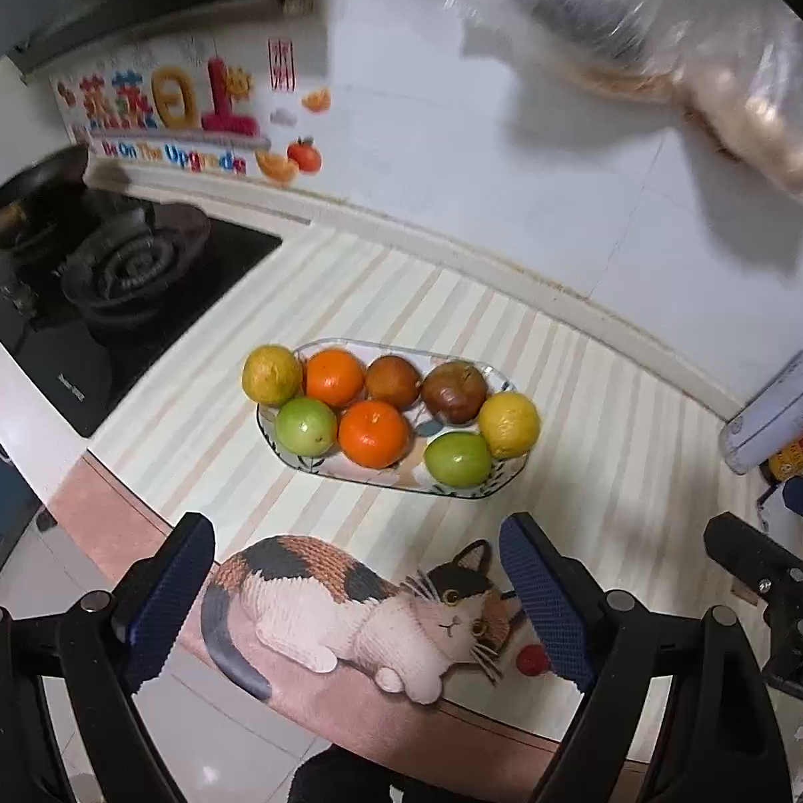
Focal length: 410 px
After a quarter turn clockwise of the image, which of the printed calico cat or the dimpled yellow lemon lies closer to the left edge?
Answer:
the printed calico cat
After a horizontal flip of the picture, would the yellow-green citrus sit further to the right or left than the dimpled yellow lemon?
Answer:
right
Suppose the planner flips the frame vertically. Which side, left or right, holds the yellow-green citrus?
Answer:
left
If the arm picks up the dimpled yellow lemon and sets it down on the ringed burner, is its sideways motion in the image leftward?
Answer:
yes
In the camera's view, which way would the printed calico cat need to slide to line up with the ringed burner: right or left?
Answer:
left
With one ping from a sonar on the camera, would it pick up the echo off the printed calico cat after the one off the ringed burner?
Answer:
no
